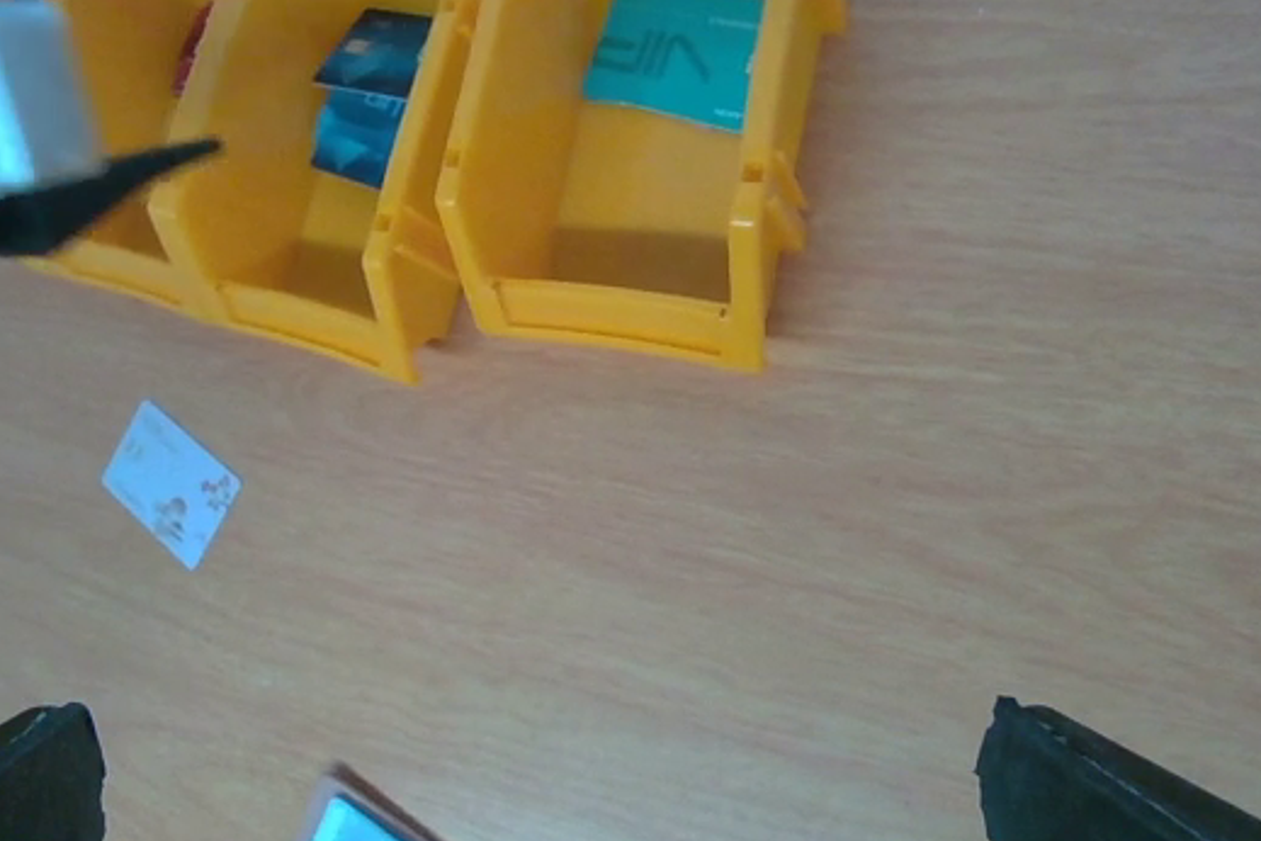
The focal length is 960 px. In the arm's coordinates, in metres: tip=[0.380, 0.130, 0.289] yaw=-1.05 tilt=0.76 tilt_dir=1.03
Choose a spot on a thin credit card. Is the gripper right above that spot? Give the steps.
Thin credit card: at (164, 475)
Spot straight below the gripper: (865, 647)
Gap right in the picture ≈ -0.343 m
Gap up in the picture ≈ 0.081 m
Picture right, in the arm's axes = (cos(yaw), sin(yaw)) = (cos(-1.05), sin(-1.05)) = (0.498, -0.867)
Picture up, in the arm's axes = (-sin(yaw), cos(yaw)) = (0.867, 0.498)
Move = gap right × picture right + gap up × picture up = -0.343 × (0.498, -0.867) + 0.081 × (0.867, 0.498) = (-0.101, 0.338) m
New position = tip + move = (0.380, 0.130) + (-0.101, 0.338) = (0.279, 0.468) m
Distance to move = √((-0.101)² + 0.338²) = 0.353 m
Lined up (within 0.02 m)? 0.353 ≥ 0.02, so no
